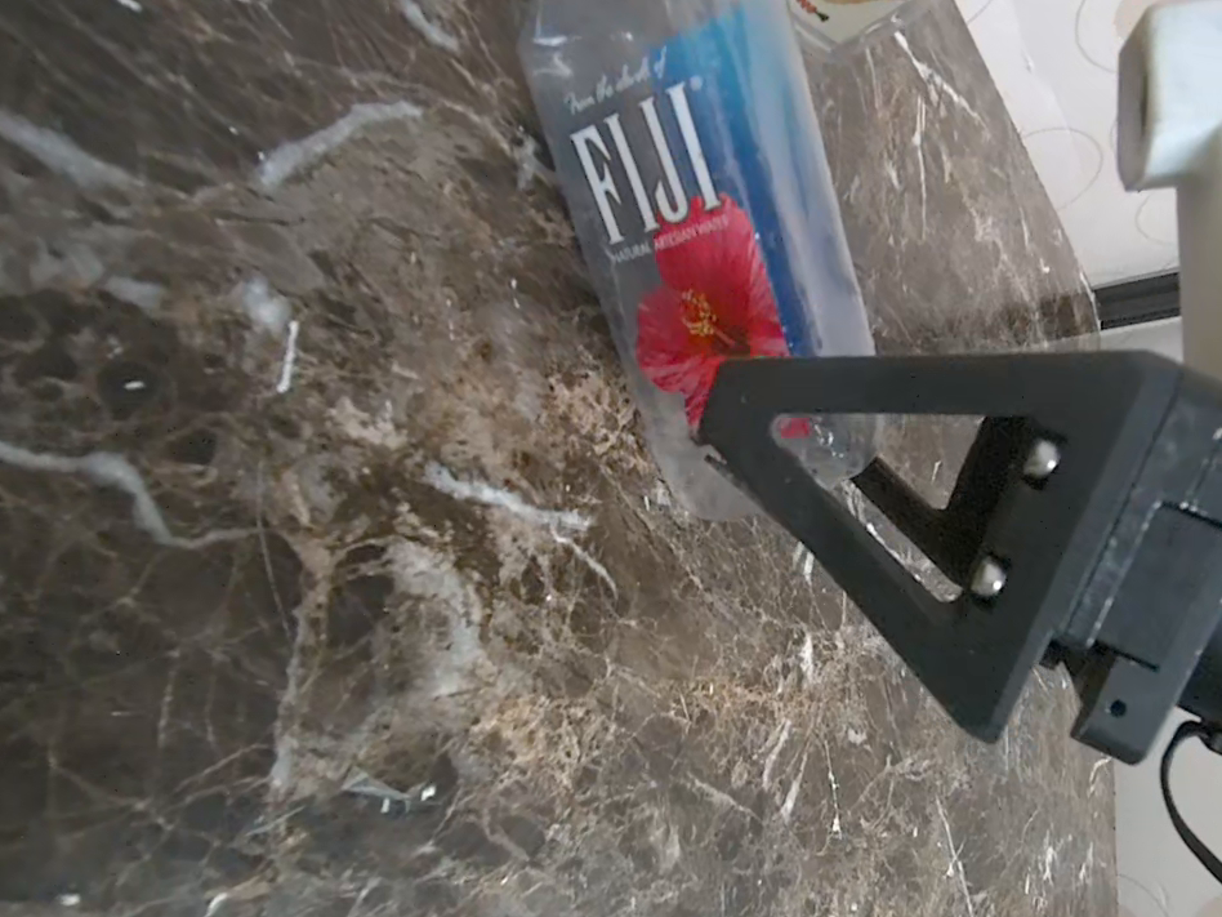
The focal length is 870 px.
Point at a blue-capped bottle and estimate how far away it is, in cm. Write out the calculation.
Position in the image: (658, 45)
Endpoints: (551, 150), (807, 87)
Span in the image = √((807 - 551)² + (150 - 87)²) = 264 px
Physical span ≈ 6.1 cm
Depth = focal length · physical span / span in the image = 870 · 6.1 / 264 = 20.1 cm
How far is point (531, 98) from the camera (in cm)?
20.4
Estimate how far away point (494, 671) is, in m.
0.18
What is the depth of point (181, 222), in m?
0.14
